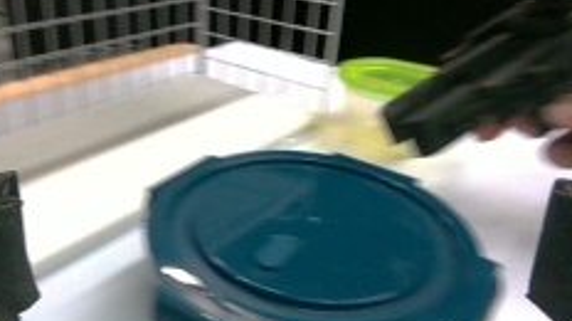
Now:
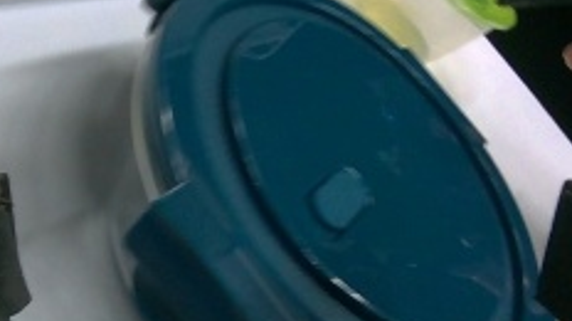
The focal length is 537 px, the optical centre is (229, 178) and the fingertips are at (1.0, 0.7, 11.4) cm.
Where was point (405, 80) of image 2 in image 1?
[336, 171]
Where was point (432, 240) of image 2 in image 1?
[370, 251]
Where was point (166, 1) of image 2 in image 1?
[152, 203]
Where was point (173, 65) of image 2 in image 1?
[156, 229]
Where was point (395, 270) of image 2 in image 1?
[330, 275]
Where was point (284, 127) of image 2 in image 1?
[236, 230]
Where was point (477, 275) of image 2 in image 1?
[409, 258]
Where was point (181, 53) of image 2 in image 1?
[159, 223]
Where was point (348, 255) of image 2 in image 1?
[288, 277]
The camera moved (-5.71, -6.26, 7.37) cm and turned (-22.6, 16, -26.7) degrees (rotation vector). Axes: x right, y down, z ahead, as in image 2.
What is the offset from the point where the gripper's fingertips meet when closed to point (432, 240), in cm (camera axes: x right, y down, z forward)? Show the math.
Match in image 1: (370, 251)
Lens distortion: small
With the camera's turn undone = (370, 251) rotated by (22.6, -16, 26.7) degrees = (223, 64)
Shift in x = 223 − 432 = -209 px
Pixels from centre = 223 − 229 = -6 px
Depth = (focal length × move right − pixels from centre × move ahead) / shift = (537 × (-5.71) − (-6) × 7.37) / (-209) = (-3066.27 − (-44.22)) / (-209) = -3022.05 / (-209) = 14.5 cm
Right of the camera = (x − centre x) × depth / focal length = (432 − 229) × 14.5 / 537 = 5.5 cm
Down from the camera = (y − centre y) × depth / focal length = (240 − 178) × 14.5 / 537 = 1.7 cm
From the fingertips = (right, down, depth) − fingertips = (5.5, 1.7, 14.5) − (1.0, 0.7, 11.4) = (4.5, 1.0, 3.1) cm
Between the fingers? no
